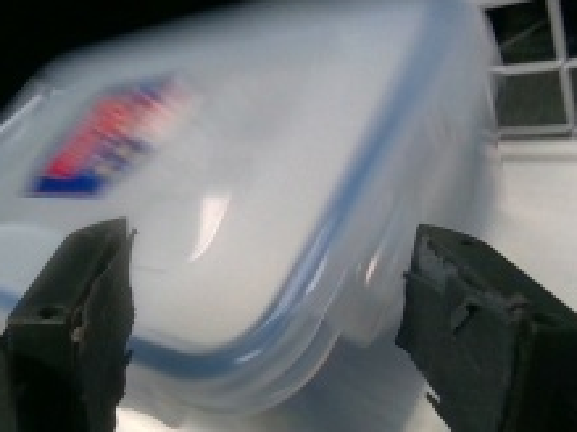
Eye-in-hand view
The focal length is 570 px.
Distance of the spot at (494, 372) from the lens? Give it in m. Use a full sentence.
By my estimate, the spot at (494, 372) is 0.074 metres from the camera.
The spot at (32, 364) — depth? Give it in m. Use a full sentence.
The depth at the spot at (32, 364) is 0.064 metres.
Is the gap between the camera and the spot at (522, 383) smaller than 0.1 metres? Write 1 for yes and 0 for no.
1
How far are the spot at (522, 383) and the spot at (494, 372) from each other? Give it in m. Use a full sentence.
The spot at (522, 383) and the spot at (494, 372) are 0.004 metres apart.
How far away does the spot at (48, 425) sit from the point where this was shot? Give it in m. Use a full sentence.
The range from the camera to the spot at (48, 425) is 0.066 metres.
